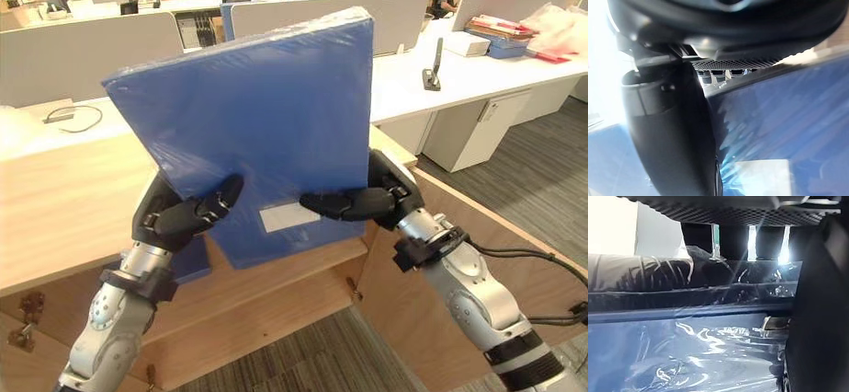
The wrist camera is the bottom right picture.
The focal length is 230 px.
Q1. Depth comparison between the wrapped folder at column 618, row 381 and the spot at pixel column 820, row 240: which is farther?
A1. wrapped folder at column 618, row 381

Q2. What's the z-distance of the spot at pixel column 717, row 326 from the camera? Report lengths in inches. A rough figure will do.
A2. 3

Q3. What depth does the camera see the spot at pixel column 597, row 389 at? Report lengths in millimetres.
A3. 91

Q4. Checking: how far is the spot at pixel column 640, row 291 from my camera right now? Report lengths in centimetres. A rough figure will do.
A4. 8

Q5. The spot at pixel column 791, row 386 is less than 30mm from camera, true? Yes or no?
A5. no

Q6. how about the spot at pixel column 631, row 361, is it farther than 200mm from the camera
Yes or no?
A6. no

